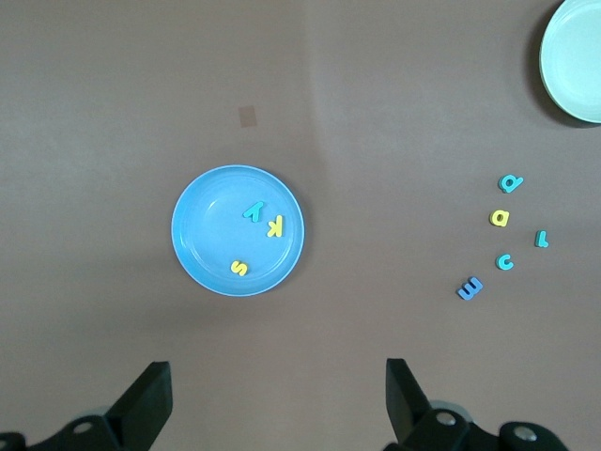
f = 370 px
**Compute the lateral displacement of the blue plate at <226, 213> from the center of the fingertips. Answer in cm. No need to be exact. Answer in a sentence.**
The off-center distance of the blue plate at <226, 213> from the gripper centerline is 11 cm to the left.

**The blue plate at <226, 213>: how far in front of the fingers, along the direction the hand points? Answer in cm. No need to be exact. Answer in a sentence.**
Ignoring sideways offset, the blue plate at <226, 213> is ahead of the fingertips along the approach axis by 40 cm.

**Relative to the claw's center line in the wrist camera, how far up or down is the blue plate at <226, 213>? Answer in cm. No need to be exact. Answer in a sentence.**
On the wrist cam picture, the blue plate at <226, 213> is away from where the fingers aim, vertically, by 5 cm up.

